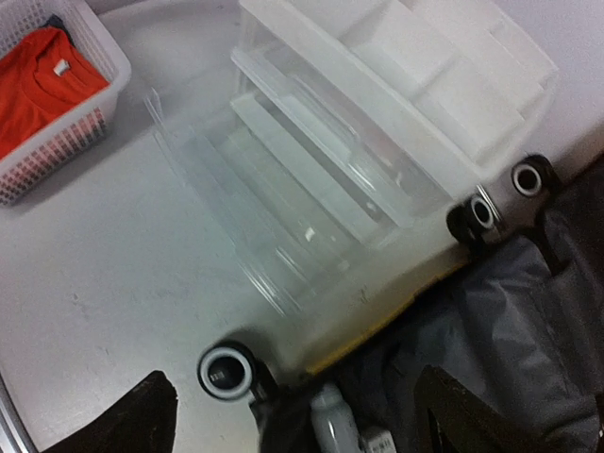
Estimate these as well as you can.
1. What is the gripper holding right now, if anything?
Nothing
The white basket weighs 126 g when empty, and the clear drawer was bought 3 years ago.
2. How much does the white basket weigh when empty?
The white basket weighs 126 g when empty.
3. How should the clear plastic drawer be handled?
Grip it gently by its edge and move it slowly so the thin plastic doesn't crack.
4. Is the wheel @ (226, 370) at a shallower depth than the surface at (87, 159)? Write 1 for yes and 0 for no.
1
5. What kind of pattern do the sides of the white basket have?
Rows of small openings
